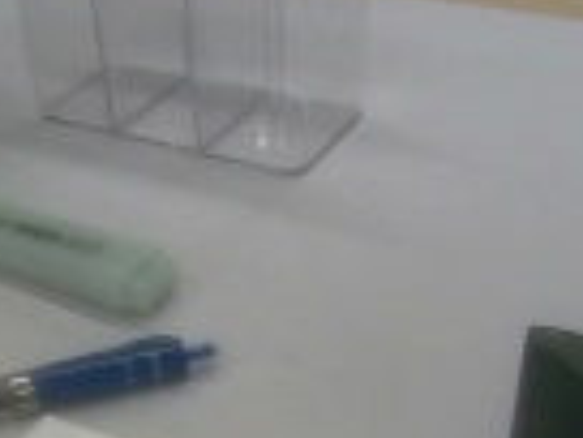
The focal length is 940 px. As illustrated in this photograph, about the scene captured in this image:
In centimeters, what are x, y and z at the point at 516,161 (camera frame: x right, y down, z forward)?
(7.8, -2.0, 35.9)

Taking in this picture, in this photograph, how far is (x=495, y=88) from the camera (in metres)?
0.41

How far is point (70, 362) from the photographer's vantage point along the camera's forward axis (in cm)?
25.3

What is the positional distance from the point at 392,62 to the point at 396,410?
0.22m

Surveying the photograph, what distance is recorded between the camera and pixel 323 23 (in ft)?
1.08

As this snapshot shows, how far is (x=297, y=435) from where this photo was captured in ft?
0.80

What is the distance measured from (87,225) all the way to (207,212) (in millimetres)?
43

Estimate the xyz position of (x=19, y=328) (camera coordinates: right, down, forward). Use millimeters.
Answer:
(-84, 34, 279)

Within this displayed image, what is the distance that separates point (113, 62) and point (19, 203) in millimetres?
68

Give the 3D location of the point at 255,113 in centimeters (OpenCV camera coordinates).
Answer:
(-1.5, -3.7, 34.5)

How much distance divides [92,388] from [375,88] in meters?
0.21

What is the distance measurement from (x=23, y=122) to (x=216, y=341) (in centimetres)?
17.2

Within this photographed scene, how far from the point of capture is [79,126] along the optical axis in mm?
392

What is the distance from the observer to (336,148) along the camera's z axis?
36.9cm

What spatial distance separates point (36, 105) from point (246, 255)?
152 millimetres

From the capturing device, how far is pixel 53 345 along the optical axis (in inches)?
10.74

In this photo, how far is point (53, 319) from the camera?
0.929ft

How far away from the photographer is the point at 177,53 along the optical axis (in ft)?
1.14
